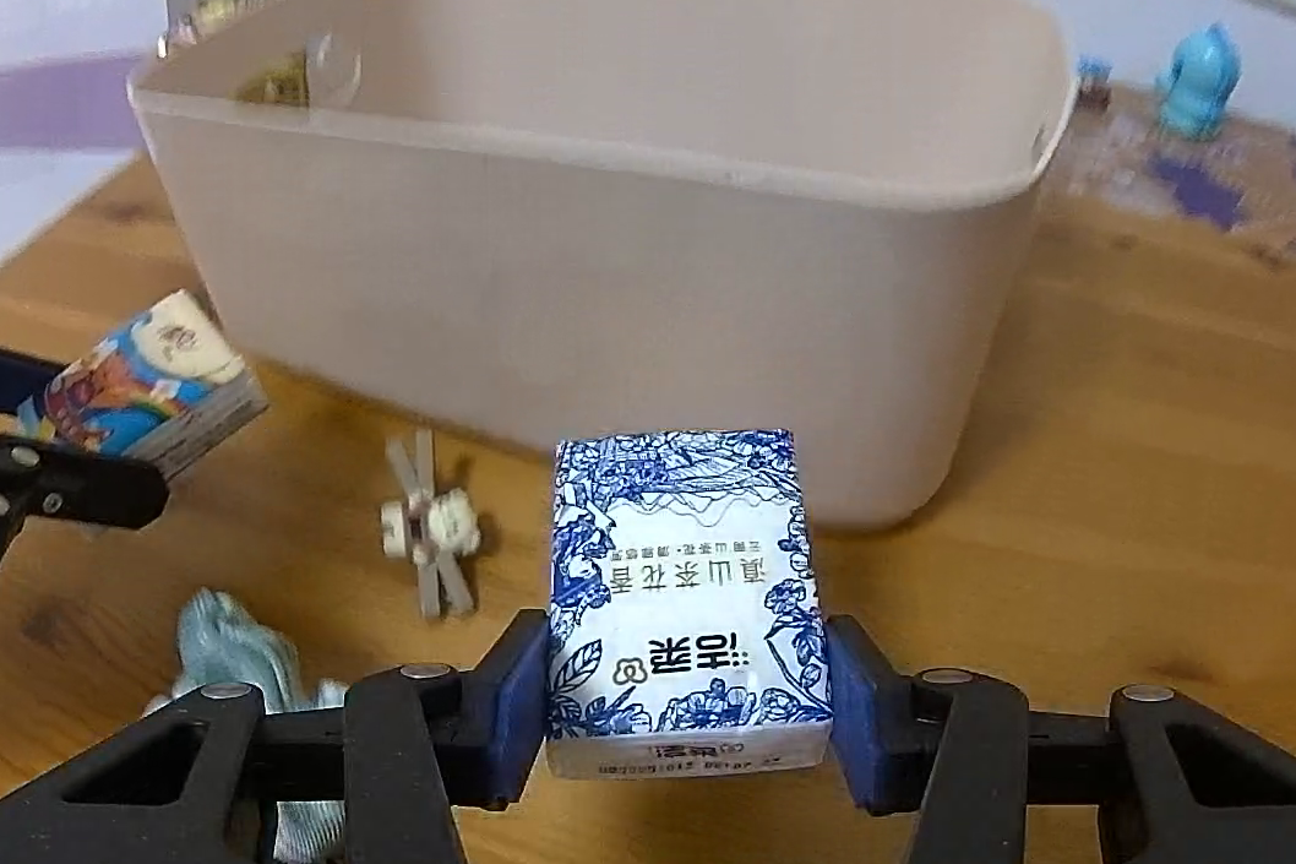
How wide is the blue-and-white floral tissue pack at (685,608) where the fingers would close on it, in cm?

4.2 centimetres

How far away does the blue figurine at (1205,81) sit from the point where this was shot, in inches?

18.4 inches

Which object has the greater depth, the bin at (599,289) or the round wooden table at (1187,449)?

the round wooden table

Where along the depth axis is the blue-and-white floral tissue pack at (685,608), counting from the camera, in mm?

137 millimetres

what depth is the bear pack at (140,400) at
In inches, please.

8.3 inches

